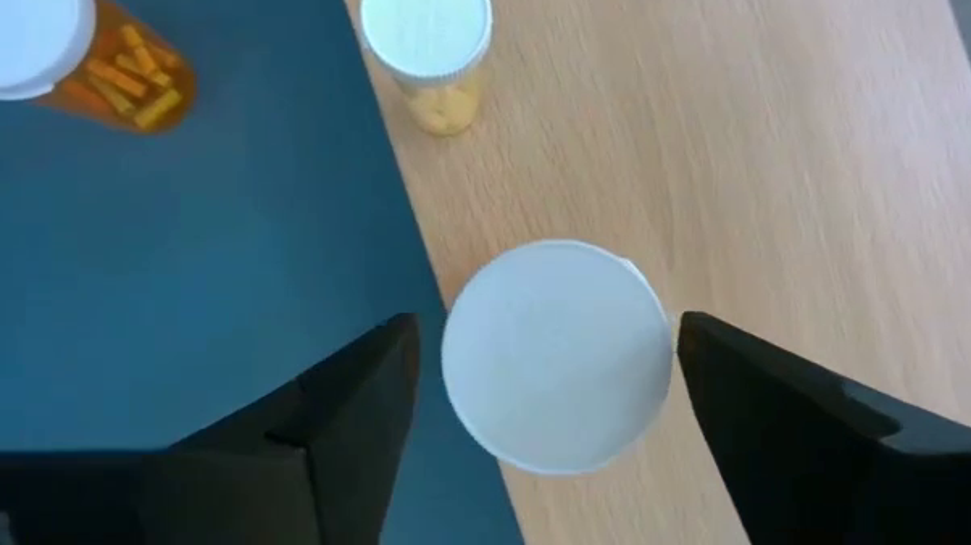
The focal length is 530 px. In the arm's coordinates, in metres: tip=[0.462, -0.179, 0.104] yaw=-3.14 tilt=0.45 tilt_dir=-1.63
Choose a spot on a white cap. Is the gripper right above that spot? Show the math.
White cap: at (555, 357)
Going straight down, the gripper lands at: (564, 339)
Gap right in the picture ~ -0.003 m
Gap up in the picture ~ -0.003 m
Picture right, in the arm's axes = (cos(yaw), sin(yaw)) = (cos(-3.14), sin(-3.14)) = (-1.000, -0.002)
Picture up, in the arm's axes = (-sin(yaw), cos(yaw)) = (0.002, -1.000)
Move = gap right * picture right + gap up * picture up = -0.003 * (-1.000, -0.002) + (-0.003) * (0.002, -1.000) = (0.003, 0.003) m
Target = tip + move = (0.462, -0.179) + (0.003, 0.003) = (0.465, -0.176) m
Distance to move = sqrt(0.003**2 + 0.003**2) = 0.004 m
Lined up (within 0.02 m)? 0.004 < 0.02, so yes
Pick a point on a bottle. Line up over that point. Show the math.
Bottle: at (429, 37)
Going straight down, the gripper lands at: (564, 339)
Gap right in the picture ~ -0.029 m
Gap up in the picture ~ 0.062 m
Picture right, in the arm's axes = (cos(yaw), sin(yaw)) = (cos(-3.14), sin(-3.14)) = (-1.000, -0.002)
Picture up, in the arm's axes = (-sin(yaw), cos(yaw)) = (0.002, -1.000)
Move = gap right * picture right + gap up * picture up = -0.029 * (-1.000, -0.002) + 0.062 * (0.002, -1.000) = (0.029, -0.062) m
Target = tip + move = (0.462, -0.179) + (0.029, -0.062) = (0.491, -0.241) m
Distance to move = sqrt(0.029**2 + (-0.062)**2) = 0.068 m
Lined up before the move (within 0.02 m)? 0.068 >= 0.02, so no
